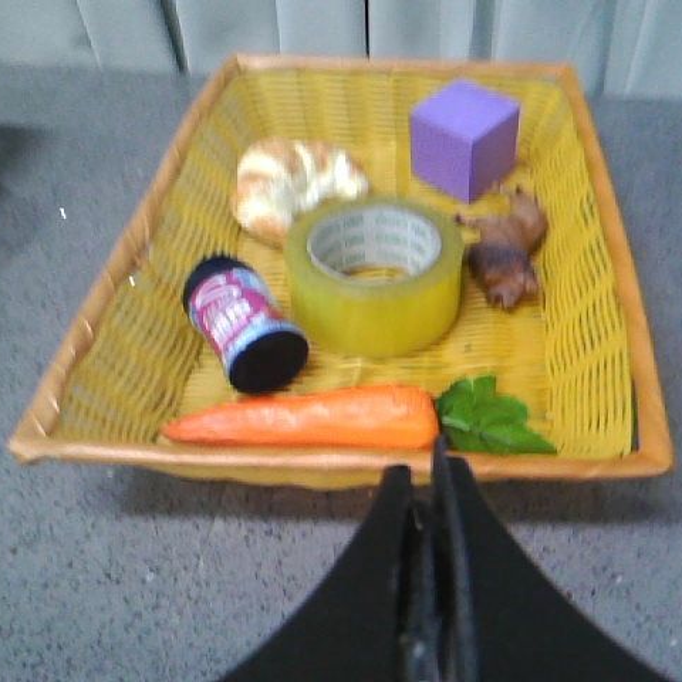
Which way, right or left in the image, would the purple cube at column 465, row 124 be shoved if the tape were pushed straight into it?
right
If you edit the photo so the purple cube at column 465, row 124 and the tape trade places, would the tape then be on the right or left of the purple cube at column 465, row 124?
right
